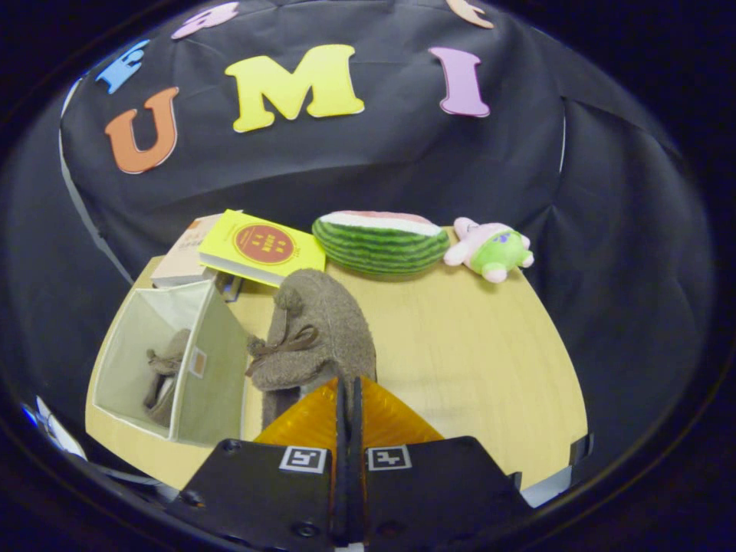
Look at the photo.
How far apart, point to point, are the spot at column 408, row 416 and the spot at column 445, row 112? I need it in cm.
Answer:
73.8
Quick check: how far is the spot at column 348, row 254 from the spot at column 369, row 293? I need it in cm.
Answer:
10.0
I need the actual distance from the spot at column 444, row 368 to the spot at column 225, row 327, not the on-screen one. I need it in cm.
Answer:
36.6
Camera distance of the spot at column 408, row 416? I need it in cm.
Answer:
9.3
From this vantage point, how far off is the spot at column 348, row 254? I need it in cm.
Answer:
49.2
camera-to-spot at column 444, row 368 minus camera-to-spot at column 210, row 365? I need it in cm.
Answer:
10.4
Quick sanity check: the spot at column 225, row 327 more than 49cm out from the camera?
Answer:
no
